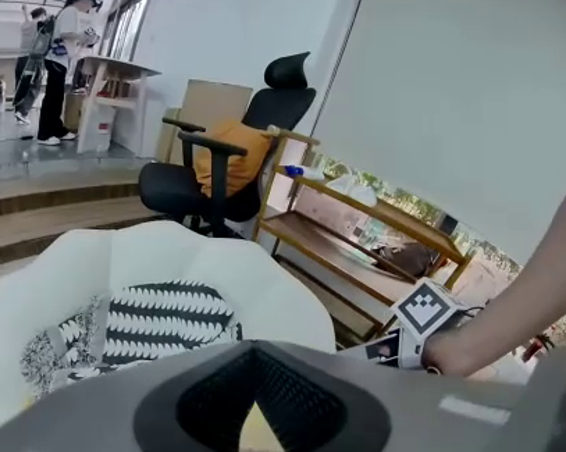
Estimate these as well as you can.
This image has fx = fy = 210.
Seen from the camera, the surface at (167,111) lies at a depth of 150.2 centimetres.
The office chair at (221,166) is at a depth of 69.2 centimetres.
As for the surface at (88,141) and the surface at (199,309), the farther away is the surface at (88,141).
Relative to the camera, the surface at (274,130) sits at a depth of 63.4 centimetres.
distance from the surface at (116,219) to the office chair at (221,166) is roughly 83.1 centimetres
